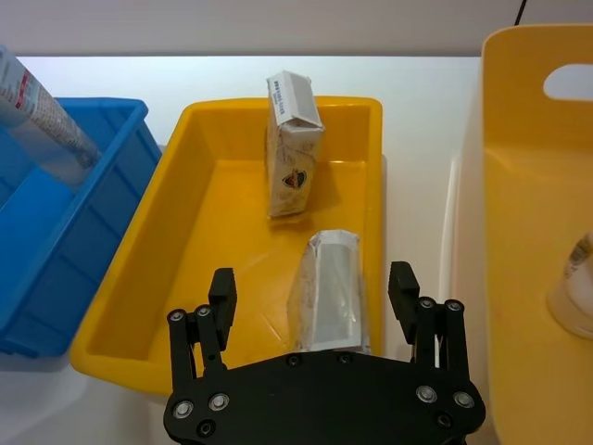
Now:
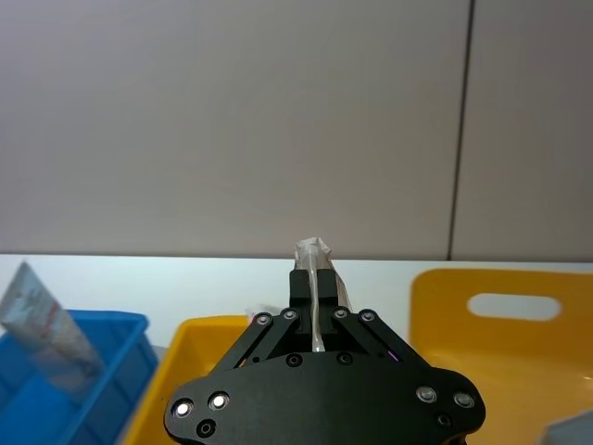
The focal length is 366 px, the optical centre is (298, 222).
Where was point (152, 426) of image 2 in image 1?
[163, 209]
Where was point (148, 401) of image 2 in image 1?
[156, 183]
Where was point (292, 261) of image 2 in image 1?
[313, 58]
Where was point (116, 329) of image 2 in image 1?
[110, 118]
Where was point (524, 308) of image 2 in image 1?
out of view
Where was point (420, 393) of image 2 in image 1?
on the gripper
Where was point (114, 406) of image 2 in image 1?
[120, 195]
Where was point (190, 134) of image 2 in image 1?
out of view
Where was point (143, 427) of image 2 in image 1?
[153, 207]
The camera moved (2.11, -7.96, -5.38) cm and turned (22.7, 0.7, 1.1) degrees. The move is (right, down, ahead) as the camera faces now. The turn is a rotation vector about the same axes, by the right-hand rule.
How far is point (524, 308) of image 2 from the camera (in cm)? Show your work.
Same point in image 1: out of view, so can't triangulate
Estimated depth ≈ 44.2 cm
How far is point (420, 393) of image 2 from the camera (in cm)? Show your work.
Same point in image 1: it moves with the camera, so can't triangulate
Estimated depth ≈ 10.3 cm
